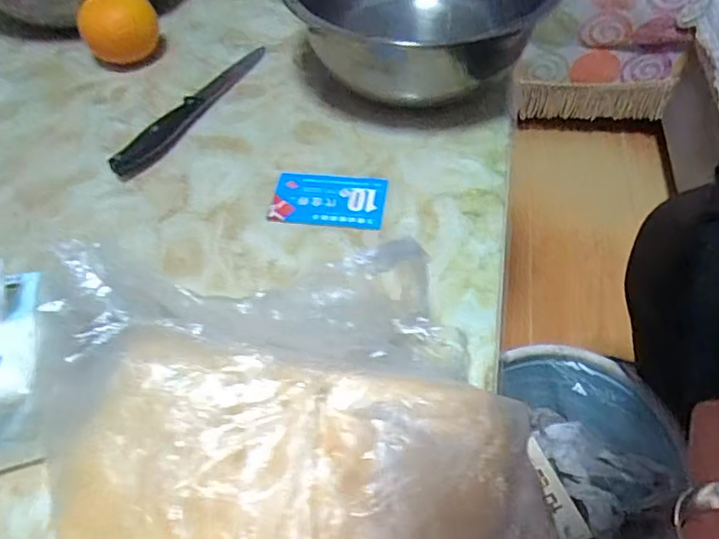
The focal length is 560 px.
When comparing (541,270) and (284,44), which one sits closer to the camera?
(284,44)

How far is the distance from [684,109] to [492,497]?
3.659 ft

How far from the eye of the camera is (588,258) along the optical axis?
1038mm

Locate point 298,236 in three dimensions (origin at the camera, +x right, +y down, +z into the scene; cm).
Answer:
(-4.7, -2.5, 43.1)

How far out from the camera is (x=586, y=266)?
1043 mm

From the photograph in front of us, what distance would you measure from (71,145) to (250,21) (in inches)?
9.76

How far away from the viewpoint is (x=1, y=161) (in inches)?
19.79

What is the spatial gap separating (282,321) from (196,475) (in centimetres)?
8.4

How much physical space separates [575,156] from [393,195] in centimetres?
90.0

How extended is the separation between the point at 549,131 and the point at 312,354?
1.07 meters

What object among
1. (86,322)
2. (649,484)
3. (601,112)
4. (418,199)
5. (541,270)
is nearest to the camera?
(86,322)

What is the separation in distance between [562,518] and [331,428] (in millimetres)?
398

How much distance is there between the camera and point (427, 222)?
432mm

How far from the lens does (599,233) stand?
102.7 centimetres

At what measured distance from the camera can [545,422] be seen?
67.8cm

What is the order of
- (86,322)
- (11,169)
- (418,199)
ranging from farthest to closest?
(11,169), (418,199), (86,322)

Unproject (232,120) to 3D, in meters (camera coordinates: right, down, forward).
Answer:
(-0.117, -0.137, 0.518)

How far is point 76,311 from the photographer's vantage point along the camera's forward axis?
0.30 metres

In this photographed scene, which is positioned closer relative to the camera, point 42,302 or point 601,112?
point 42,302

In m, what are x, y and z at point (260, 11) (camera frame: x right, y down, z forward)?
(-0.113, -0.294, 0.644)

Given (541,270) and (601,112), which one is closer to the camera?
(541,270)

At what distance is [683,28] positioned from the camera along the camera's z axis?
98.3 cm

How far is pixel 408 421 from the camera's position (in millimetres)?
265
